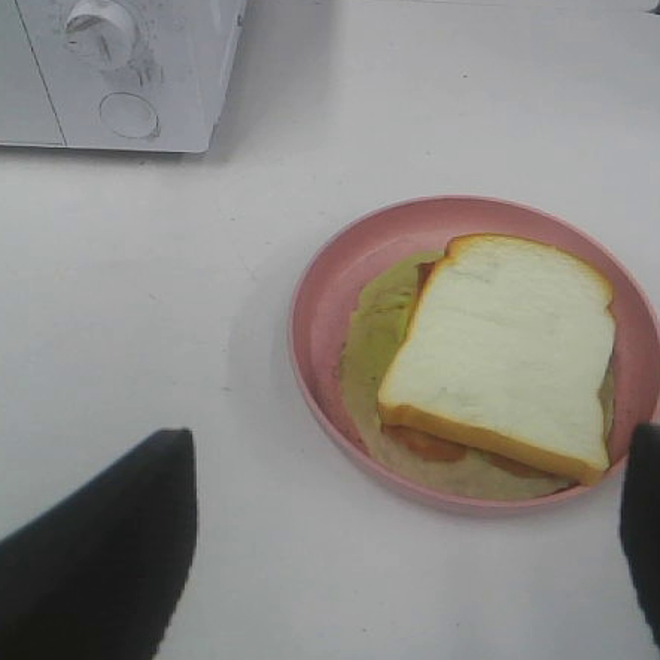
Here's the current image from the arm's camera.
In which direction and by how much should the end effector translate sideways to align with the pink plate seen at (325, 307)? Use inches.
Left: 1.7 inches
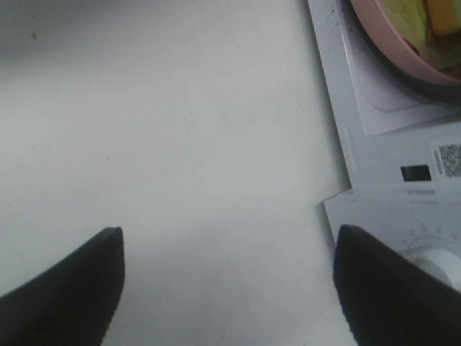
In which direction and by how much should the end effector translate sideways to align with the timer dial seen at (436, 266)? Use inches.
Right: 4.8 inches
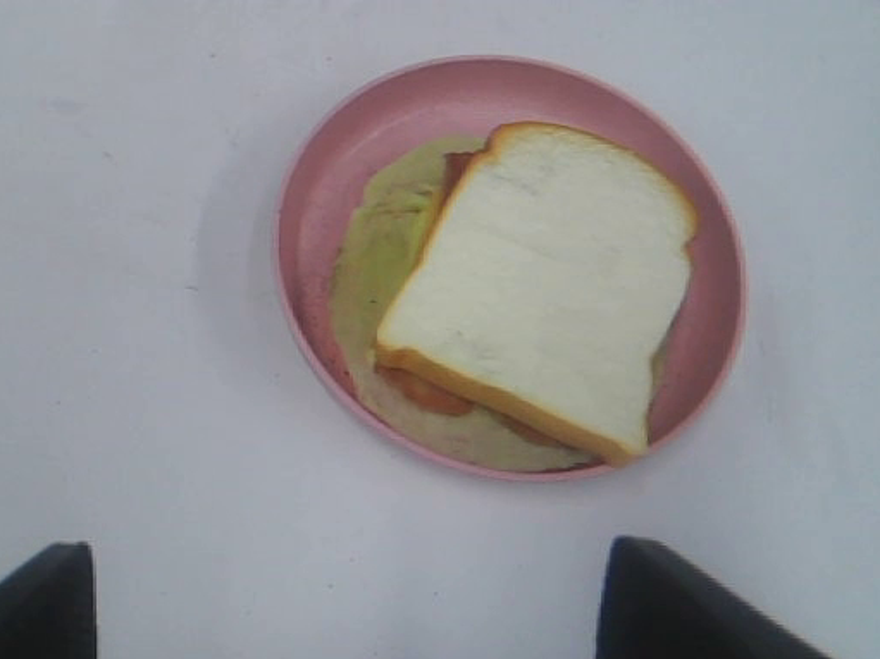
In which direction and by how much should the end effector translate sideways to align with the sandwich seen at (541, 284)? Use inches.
Right: 3.2 inches
